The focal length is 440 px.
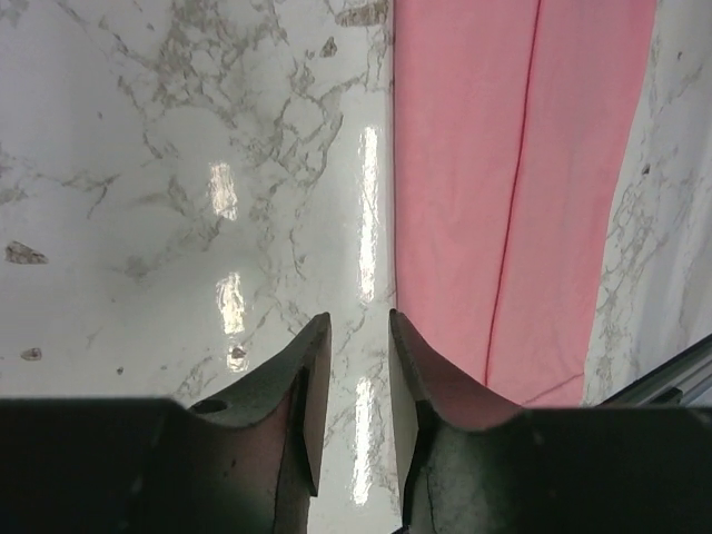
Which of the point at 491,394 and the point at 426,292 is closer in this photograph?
the point at 491,394

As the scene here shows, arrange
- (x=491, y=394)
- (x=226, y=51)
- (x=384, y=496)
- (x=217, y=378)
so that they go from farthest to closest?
(x=384, y=496) > (x=217, y=378) > (x=226, y=51) > (x=491, y=394)

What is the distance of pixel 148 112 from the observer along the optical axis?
140mm

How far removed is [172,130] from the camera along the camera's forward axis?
14.6 centimetres

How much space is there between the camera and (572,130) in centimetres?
27.3

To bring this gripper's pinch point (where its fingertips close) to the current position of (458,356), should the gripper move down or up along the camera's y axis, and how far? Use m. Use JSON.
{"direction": "down", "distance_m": 0.035}

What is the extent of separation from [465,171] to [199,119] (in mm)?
135

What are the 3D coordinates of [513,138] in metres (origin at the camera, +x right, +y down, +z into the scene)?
(0.084, -0.072, 0.241)

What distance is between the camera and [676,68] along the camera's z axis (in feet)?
1.075

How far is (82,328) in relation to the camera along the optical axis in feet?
0.482

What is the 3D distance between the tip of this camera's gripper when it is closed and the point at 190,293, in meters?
0.066

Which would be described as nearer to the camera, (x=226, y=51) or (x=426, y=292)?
(x=226, y=51)

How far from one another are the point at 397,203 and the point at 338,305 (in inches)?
2.21

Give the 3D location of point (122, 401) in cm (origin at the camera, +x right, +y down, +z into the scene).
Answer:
(-1.9, 1.1, 3.4)

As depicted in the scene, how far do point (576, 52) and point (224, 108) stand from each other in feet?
0.703

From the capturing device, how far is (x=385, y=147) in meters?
0.197

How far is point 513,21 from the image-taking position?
21.9 centimetres

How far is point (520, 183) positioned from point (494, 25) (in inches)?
3.38

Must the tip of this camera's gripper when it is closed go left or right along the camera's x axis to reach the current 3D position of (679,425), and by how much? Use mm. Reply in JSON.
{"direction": "right", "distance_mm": 26}

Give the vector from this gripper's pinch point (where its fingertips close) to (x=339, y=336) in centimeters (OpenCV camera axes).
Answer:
(-0.9, 1.4, 6.3)

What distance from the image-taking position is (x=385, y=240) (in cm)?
21.2

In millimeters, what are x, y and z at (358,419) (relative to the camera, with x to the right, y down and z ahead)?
(-2, 83, 237)

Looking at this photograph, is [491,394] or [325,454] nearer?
[491,394]

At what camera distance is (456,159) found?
0.728ft

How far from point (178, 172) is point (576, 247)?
274 millimetres

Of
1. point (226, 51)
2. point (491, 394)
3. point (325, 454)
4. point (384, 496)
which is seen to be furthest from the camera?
point (384, 496)

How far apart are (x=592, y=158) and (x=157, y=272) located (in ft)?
0.918
